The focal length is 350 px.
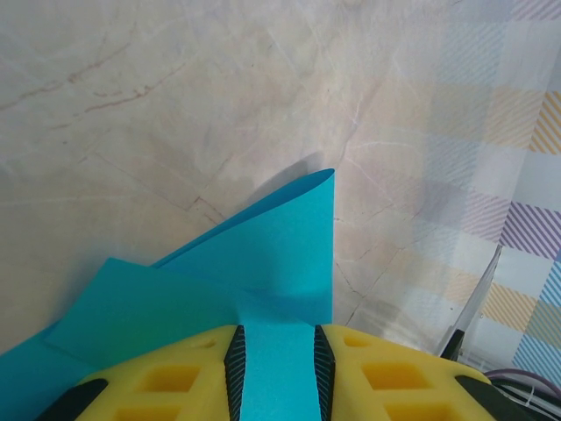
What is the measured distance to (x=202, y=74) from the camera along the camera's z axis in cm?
6.4

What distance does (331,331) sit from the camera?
8.1cm

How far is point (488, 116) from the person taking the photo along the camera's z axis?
242mm

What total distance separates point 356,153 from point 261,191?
45 mm

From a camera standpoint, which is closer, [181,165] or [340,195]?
[181,165]

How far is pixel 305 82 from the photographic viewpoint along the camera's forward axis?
8.6cm

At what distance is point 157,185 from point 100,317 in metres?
0.026

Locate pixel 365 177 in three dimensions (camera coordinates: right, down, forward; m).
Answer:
(0.033, -0.012, 0.126)

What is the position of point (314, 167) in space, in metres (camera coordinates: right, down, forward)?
(0.011, -0.013, 0.100)

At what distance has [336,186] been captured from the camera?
112mm

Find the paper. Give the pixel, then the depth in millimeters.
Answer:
(280, 237), 91 millimeters

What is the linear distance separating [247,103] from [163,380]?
60mm

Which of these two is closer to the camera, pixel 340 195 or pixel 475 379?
pixel 475 379

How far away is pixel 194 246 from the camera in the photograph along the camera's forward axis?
0.074 metres

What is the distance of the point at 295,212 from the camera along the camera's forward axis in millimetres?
92

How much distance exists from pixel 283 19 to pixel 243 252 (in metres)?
0.053

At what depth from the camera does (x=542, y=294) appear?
0.598 metres

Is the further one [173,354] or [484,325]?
[484,325]
